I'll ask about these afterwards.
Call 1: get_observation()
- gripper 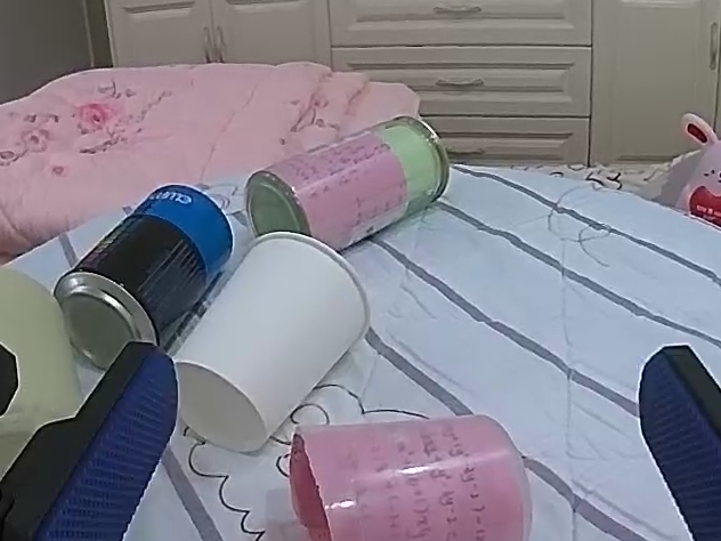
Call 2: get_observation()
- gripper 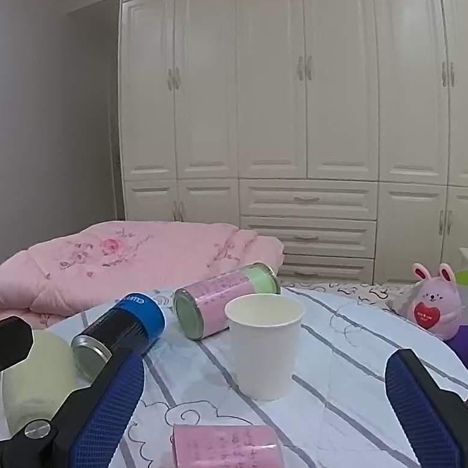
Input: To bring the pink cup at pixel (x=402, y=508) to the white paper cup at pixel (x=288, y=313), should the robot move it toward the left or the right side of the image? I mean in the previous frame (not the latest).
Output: left
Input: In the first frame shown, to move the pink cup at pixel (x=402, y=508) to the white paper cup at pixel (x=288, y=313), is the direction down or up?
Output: up
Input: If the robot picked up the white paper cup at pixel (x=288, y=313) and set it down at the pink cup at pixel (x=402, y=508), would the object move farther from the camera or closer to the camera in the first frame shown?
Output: closer
